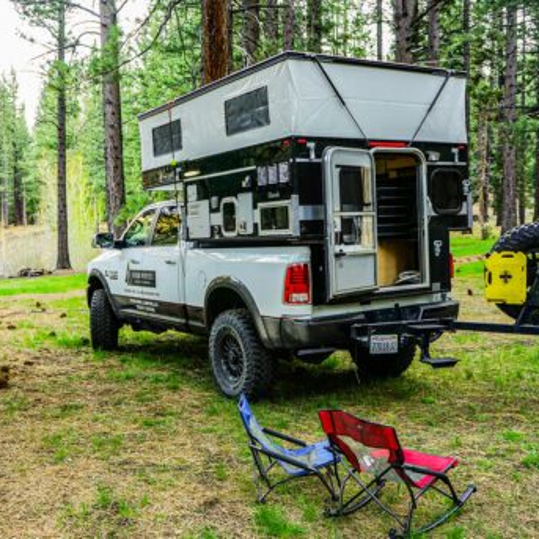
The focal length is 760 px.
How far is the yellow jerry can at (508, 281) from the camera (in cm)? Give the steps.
Edges: (505, 251), (505, 304)
Actual span ~ 27.4 cm
Apparent span = 304 - 251 = 53 px
Depth = focal length * actual span / apparent span = 760 * 27.4 / 53 = 392.9 cm
